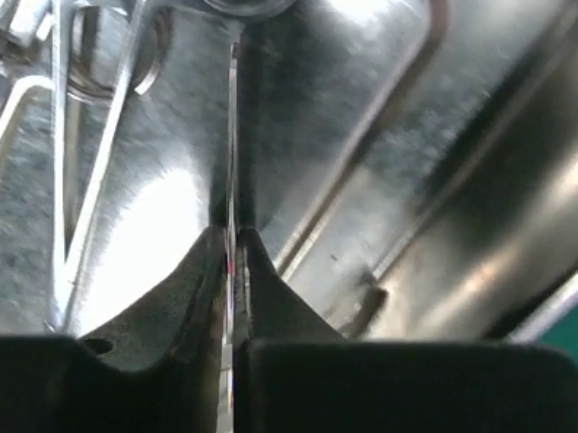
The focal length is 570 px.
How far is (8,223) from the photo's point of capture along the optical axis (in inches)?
5.83

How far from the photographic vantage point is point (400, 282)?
0.166 meters

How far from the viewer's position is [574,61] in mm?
123

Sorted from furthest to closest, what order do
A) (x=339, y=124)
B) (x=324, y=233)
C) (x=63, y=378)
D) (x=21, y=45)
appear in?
(x=324, y=233)
(x=339, y=124)
(x=21, y=45)
(x=63, y=378)

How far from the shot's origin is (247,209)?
0.491 feet

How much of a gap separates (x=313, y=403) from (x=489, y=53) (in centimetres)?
11.2

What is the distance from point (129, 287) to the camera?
0.547 ft

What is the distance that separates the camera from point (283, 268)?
0.166m

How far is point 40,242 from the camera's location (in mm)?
153

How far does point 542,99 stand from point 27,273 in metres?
0.143

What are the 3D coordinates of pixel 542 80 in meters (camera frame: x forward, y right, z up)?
(0.129, 0.057, 0.031)

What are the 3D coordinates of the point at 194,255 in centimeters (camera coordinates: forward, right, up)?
(12.3, -2.0, -0.8)

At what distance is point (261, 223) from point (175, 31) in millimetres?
58

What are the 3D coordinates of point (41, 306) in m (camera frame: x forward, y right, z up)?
(0.170, -0.075, -0.027)

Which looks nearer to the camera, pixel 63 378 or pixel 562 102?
pixel 63 378

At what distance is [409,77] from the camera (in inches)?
5.04

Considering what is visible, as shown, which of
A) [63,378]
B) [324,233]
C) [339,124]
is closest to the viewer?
[63,378]

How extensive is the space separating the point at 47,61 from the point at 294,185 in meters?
0.066

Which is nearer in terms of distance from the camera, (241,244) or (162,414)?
(162,414)

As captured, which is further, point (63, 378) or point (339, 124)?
point (339, 124)

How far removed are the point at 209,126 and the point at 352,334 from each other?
0.270 ft

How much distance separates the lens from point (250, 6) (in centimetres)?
10.9

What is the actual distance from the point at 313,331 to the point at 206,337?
21 mm
